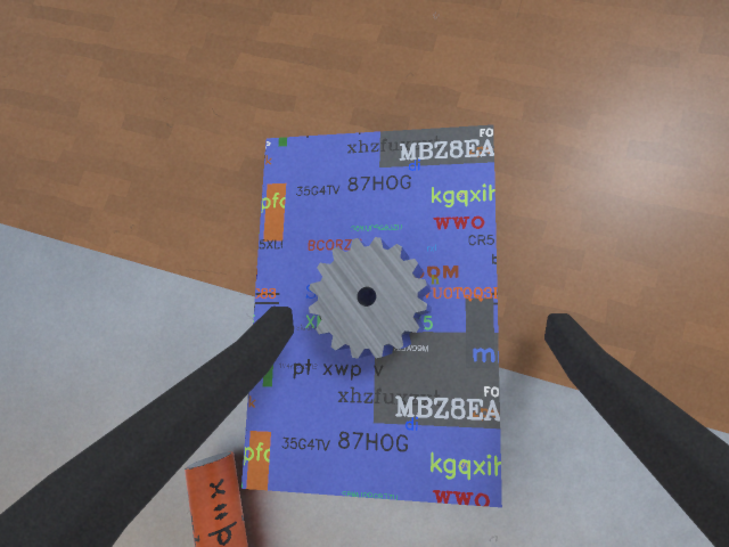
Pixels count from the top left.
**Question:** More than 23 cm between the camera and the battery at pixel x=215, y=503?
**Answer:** no

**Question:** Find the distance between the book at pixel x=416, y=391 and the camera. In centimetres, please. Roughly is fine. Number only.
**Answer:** 17

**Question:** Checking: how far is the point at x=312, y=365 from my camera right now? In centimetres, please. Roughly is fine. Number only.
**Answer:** 19

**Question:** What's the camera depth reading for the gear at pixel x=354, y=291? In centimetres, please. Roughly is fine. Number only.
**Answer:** 16

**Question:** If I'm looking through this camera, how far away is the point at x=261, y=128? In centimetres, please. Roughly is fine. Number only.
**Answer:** 22

